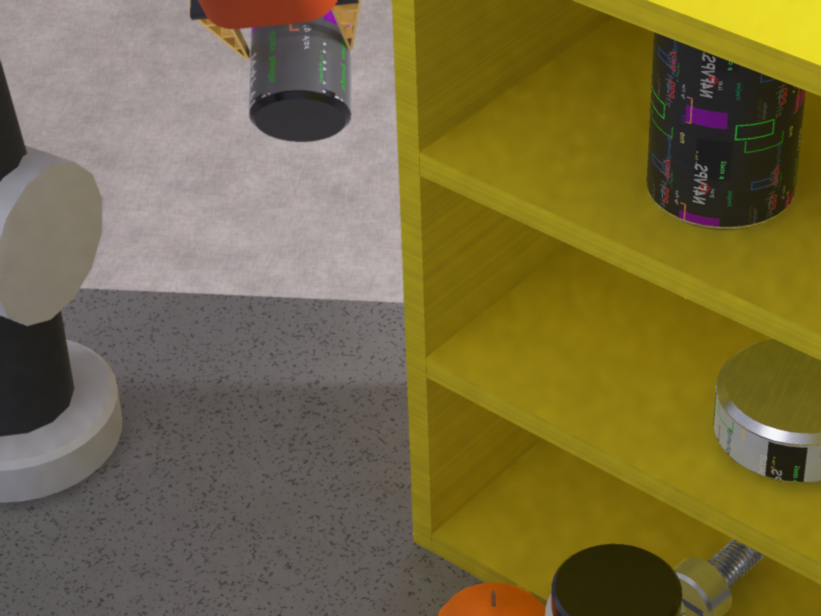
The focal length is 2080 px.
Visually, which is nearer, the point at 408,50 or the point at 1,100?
the point at 408,50

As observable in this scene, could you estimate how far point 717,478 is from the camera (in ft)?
3.567

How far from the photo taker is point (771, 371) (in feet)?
3.606

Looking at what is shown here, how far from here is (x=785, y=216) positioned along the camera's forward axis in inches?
40.60

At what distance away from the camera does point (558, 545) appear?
49.11 inches

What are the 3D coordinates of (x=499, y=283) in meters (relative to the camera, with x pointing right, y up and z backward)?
(0.052, 0.014, -1.203)

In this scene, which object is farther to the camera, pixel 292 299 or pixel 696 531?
pixel 292 299

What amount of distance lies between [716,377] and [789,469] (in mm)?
94

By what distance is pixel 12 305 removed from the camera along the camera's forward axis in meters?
1.213

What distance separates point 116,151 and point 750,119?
182.6 centimetres

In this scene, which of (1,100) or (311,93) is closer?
(1,100)

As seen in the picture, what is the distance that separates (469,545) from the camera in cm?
125.0

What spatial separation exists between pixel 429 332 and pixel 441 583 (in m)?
0.172

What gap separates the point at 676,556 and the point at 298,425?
271 millimetres

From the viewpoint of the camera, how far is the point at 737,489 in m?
1.080

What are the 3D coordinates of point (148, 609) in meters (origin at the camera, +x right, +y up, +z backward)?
(-0.156, -0.179, -1.237)

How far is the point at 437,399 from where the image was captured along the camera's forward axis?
3.934ft

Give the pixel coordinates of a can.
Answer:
[300,79]
